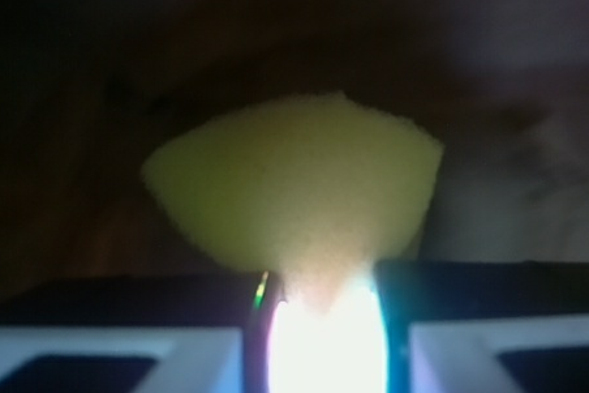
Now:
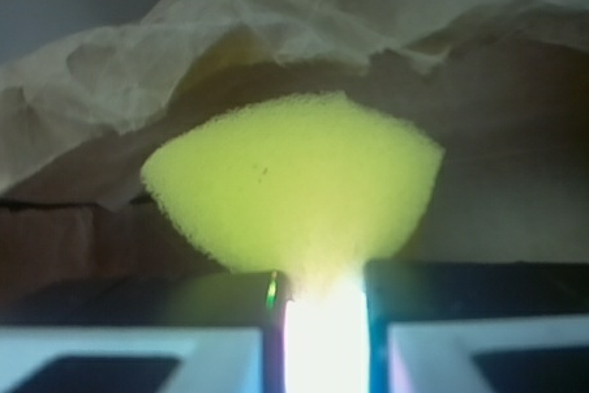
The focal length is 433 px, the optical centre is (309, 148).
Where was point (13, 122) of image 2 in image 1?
moved
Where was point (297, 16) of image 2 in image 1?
moved
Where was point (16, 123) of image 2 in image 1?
moved
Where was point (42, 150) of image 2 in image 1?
moved
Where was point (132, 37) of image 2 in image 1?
moved
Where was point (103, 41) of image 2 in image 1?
moved
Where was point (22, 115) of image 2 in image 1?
moved
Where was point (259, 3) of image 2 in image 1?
moved
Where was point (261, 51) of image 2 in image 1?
moved
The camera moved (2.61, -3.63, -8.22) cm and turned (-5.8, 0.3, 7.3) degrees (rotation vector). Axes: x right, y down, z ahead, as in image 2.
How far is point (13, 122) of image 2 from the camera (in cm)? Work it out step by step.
Same point in image 1: it moved, so can't triangulate
Depth ≈ 7.5 cm
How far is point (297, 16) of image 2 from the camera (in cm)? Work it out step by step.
Same point in image 1: it moved, so can't triangulate
Depth ≈ 7.0 cm
